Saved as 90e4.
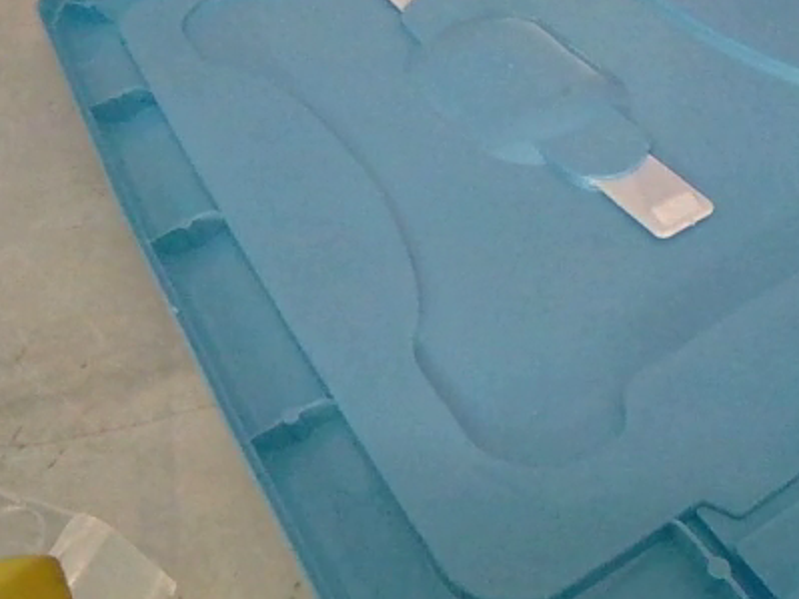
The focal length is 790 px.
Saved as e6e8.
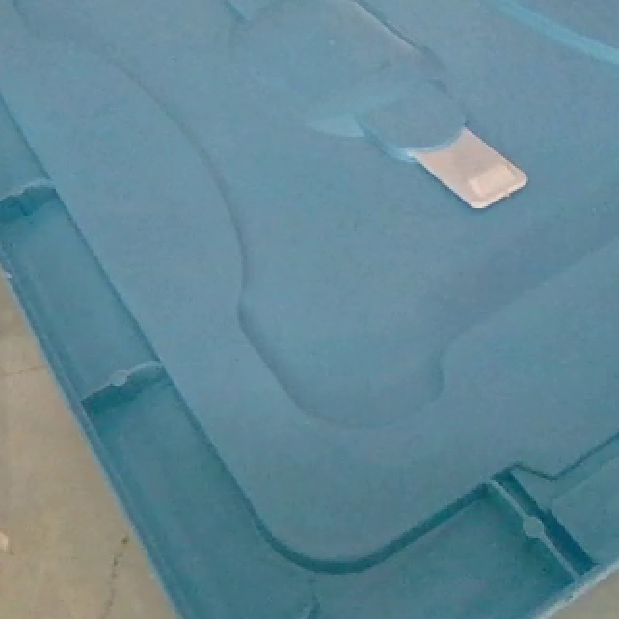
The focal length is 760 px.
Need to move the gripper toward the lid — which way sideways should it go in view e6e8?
Right.
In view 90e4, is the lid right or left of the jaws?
Right.
